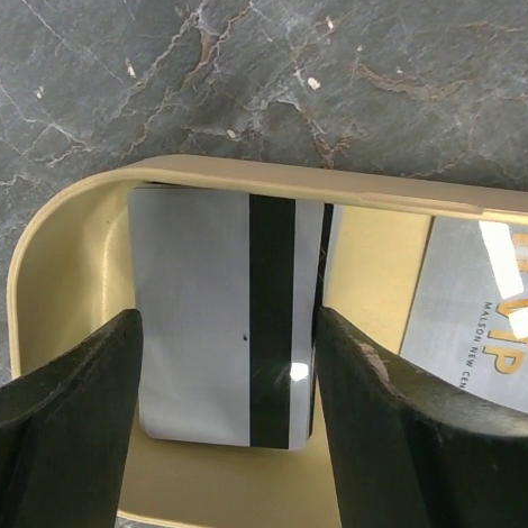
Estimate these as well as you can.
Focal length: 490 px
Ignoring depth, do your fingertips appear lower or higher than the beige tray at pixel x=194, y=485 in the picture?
Higher.
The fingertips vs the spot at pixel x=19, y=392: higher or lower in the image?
Higher.
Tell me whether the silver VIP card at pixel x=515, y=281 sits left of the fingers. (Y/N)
N.
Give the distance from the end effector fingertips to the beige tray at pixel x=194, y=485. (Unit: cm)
About 5.2 centimeters.
